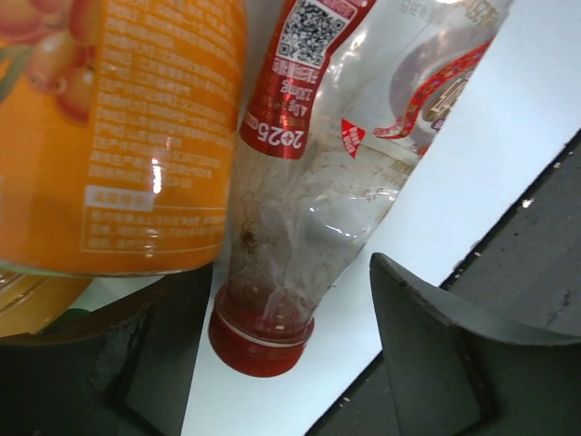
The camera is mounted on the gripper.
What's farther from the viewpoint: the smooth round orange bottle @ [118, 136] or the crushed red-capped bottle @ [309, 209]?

The crushed red-capped bottle is the more distant one.

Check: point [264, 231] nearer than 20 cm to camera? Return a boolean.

True

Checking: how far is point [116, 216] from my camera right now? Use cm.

Maybe 7.0 cm.

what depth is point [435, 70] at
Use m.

Point [435, 70] sits about 0.089 m away.

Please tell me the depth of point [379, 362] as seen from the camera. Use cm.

Roughly 18.4 cm.

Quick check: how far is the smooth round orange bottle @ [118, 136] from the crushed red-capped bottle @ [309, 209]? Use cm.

approx 5.3 cm

